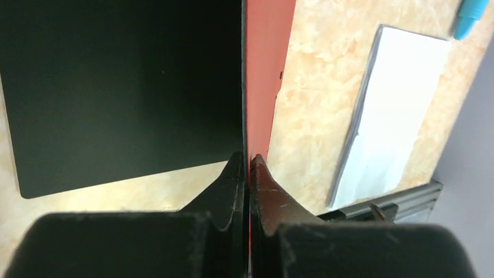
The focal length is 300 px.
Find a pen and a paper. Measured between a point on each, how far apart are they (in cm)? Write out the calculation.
Pen: at (477, 1), depth ≈ 47.5 cm
Paper: at (409, 54), depth ≈ 46.1 cm
Gap in the image plane ≈ 14.9 cm
Depth gap = 47.5 - 46.1 = 1.4 cm
Straight-line distance = √(gap in the image plane² + depth gap²) = √(14.9² + 1.4²) = 15.0 cm
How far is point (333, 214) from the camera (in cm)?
51.9
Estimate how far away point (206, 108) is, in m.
0.31
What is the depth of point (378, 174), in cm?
55.6
